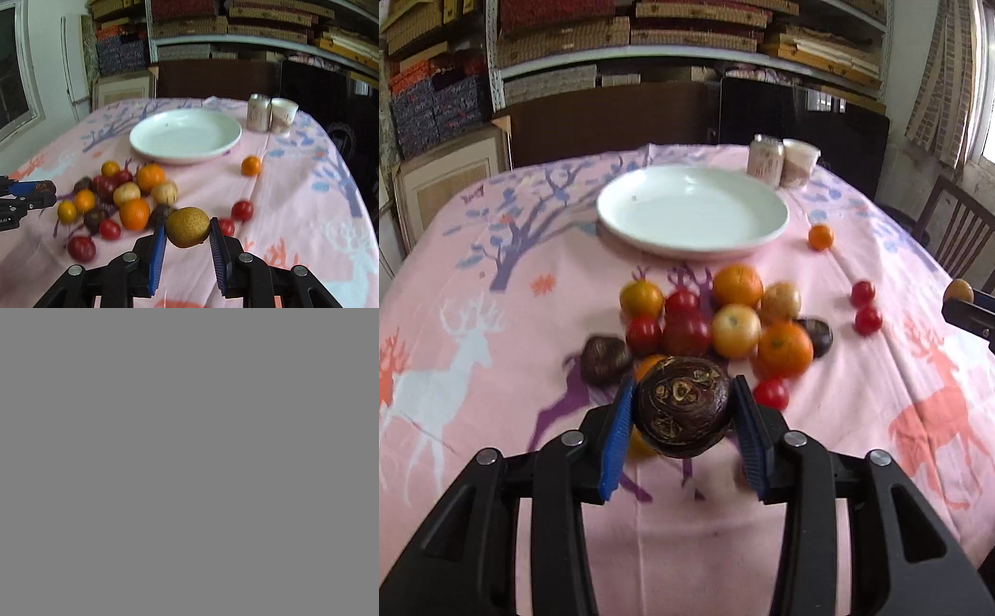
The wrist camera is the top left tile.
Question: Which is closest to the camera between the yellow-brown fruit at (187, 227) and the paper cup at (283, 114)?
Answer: yellow-brown fruit

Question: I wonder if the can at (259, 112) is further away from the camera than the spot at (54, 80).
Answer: No.

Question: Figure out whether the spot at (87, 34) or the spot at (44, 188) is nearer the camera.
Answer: spot at (44, 188)

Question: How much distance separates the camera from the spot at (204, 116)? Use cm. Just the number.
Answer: 51.2

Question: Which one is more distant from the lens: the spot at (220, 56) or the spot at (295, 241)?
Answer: spot at (220, 56)

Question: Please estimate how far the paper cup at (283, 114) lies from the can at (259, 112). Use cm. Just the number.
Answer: 6.4

